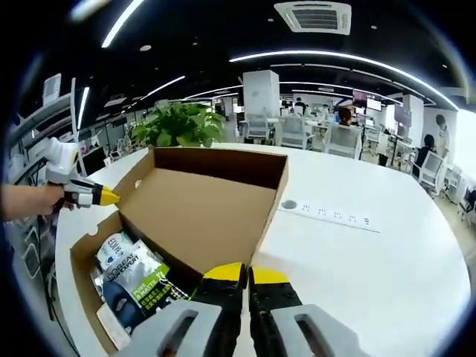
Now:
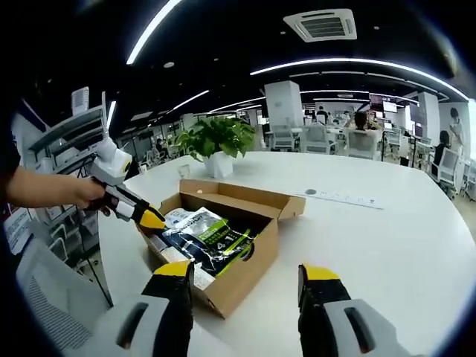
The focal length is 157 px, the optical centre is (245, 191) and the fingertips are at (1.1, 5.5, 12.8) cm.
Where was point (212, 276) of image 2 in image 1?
out of view
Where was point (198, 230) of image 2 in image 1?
[133, 281]
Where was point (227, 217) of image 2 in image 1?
[168, 261]
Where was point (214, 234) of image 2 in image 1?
[152, 291]
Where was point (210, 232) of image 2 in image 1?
[147, 287]
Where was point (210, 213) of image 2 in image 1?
[146, 254]
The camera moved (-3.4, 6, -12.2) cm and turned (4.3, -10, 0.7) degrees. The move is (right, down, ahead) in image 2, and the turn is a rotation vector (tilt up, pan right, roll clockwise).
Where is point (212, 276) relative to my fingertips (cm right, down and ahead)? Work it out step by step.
Match in image 1: out of view, so can't triangulate
Estimated depth ≈ 18.5 cm
Right of the camera ≈ -4.4 cm
Down from the camera ≈ 11.4 cm
Offset = (right, down, depth) - fingertips = (-4.4, 11.4, 18.5) - (1.1, 5.5, 12.8) = (-5.5, 5.9, 5.7) cm
Between the fingers? no
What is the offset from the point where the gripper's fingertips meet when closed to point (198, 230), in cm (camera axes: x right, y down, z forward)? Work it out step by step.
Match in image 1: (133, 281)
Lens distortion: too large to triangulate
Estimated depth ≈ 27.9 cm
Right of the camera ≈ -8.6 cm
Down from the camera ≈ 7.3 cm
Offset = (right, down, depth) - fingertips = (-8.6, 7.3, 27.9) - (1.1, 5.5, 12.8) = (-9.7, 1.8, 15.1) cm
Between the fingers? no
